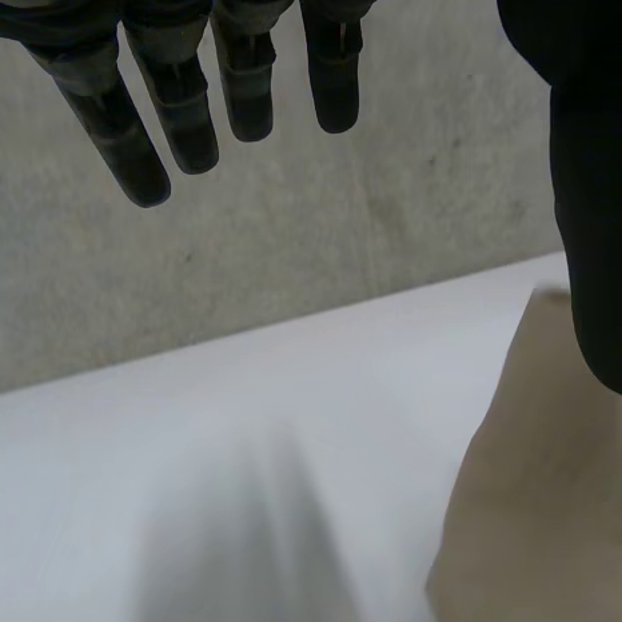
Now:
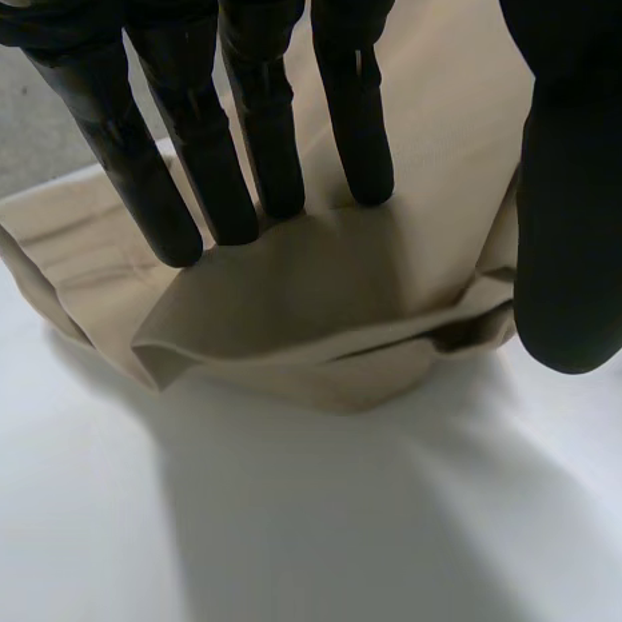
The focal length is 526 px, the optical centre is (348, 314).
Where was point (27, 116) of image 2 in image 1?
[184, 282]
